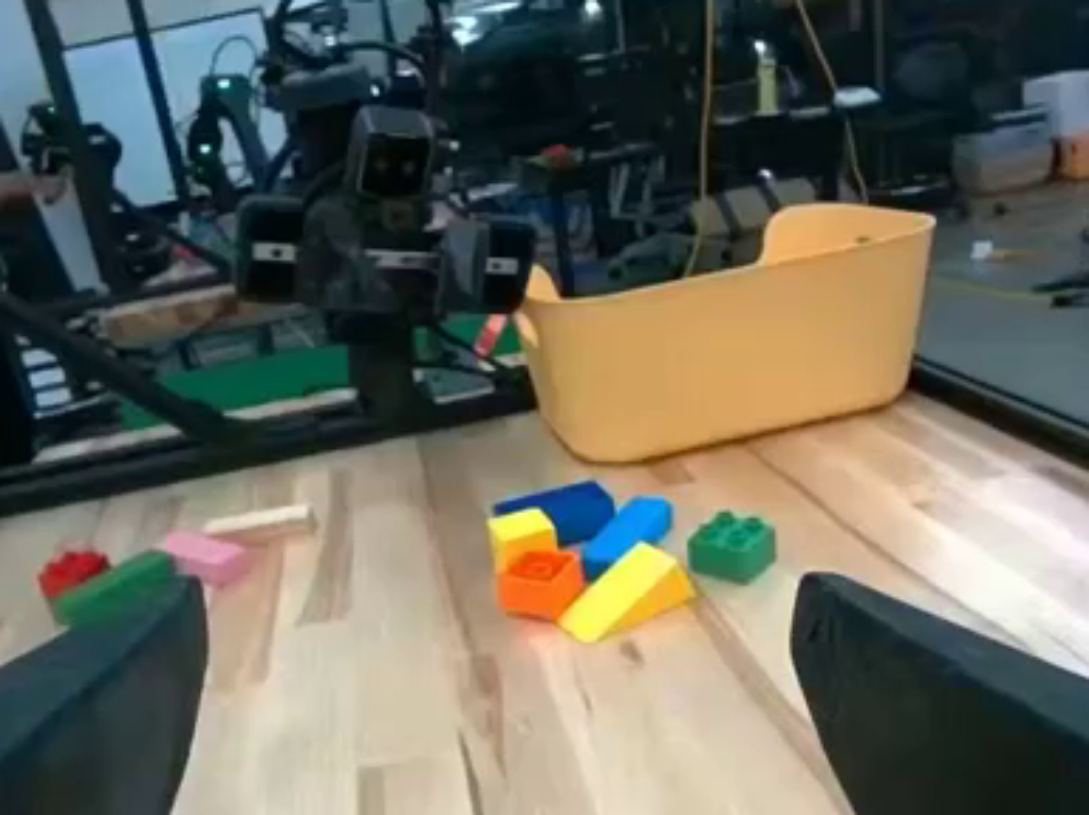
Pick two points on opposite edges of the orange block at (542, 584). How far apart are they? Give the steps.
True span ~ 4.2 cm
Endpoints: (499, 584), (584, 584)
Span in the image = 584 - 499 = 85 px
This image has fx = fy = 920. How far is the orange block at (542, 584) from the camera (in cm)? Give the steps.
Distance from the camera = focal length * true span / span in the image = 920 * 4.2 / 85 = 45.5 cm
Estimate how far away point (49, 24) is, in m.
2.908
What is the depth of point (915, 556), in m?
0.449
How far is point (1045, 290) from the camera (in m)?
3.216
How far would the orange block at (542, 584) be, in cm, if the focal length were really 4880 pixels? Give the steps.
Distance from the camera = focal length * true span / span in the image = 4880 * 4.2 / 85 = 241.1 cm
